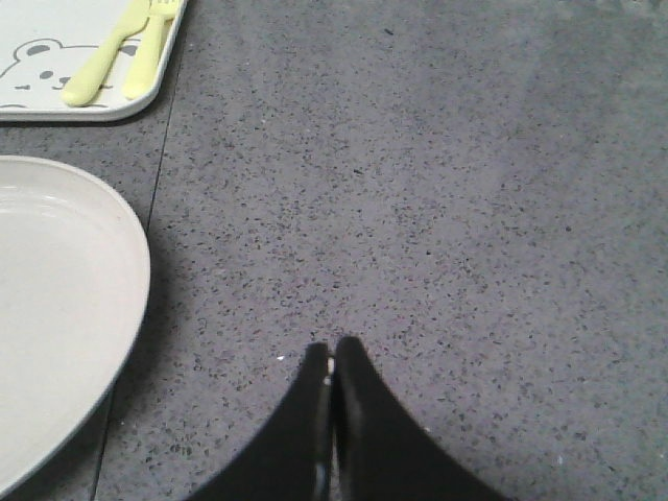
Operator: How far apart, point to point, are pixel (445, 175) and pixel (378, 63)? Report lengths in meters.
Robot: approximately 0.133 meters
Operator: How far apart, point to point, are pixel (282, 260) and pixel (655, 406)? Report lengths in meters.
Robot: approximately 0.188 meters
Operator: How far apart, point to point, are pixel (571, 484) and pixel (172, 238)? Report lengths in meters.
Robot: approximately 0.224 meters
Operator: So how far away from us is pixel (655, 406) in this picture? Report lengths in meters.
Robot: approximately 0.230 meters
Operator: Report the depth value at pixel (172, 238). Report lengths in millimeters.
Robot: approximately 287 millimeters
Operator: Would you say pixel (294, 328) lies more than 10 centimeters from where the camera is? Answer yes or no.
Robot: yes
